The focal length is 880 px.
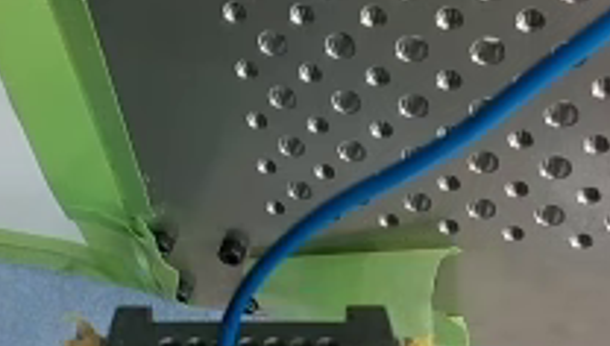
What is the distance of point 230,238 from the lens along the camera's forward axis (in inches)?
13.20

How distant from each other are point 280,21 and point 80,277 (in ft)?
0.65

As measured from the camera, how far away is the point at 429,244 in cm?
30.8

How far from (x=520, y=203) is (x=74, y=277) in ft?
0.72

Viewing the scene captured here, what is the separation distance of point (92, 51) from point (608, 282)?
18.5 centimetres

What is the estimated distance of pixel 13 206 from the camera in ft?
1.20

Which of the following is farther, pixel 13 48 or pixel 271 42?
pixel 13 48

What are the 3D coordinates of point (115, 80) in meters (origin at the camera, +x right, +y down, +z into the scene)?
(-0.063, -0.031, 0.292)

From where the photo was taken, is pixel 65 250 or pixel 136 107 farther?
pixel 65 250

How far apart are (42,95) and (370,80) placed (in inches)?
4.67

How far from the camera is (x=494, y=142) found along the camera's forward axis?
0.880 feet

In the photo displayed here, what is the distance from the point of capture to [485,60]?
0.25 meters

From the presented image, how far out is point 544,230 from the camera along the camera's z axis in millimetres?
289

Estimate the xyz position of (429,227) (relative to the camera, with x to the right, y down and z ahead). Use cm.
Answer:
(4.2, 1.8, 30.1)

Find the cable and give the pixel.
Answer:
(491, 112)

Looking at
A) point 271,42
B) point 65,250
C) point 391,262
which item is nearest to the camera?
point 271,42

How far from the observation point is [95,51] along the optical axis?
0.935 feet

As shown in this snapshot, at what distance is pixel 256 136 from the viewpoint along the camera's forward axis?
292mm
